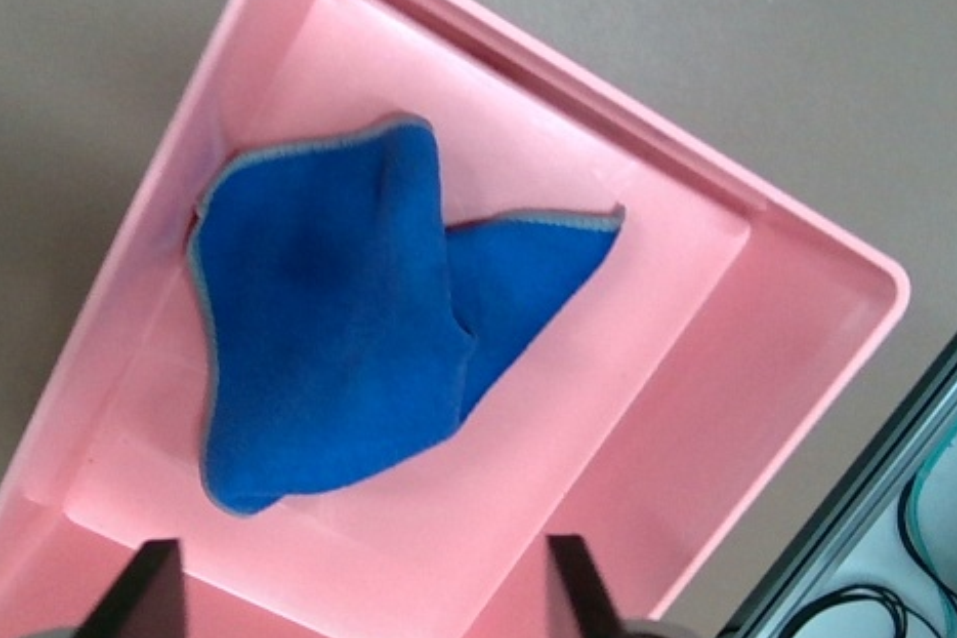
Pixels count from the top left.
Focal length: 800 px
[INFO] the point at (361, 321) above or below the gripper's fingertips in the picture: above
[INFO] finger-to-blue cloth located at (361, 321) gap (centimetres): 16.4
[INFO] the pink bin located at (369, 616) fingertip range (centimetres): 28.6
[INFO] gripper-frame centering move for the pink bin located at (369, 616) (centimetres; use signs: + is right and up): [-1.3, -15.3]
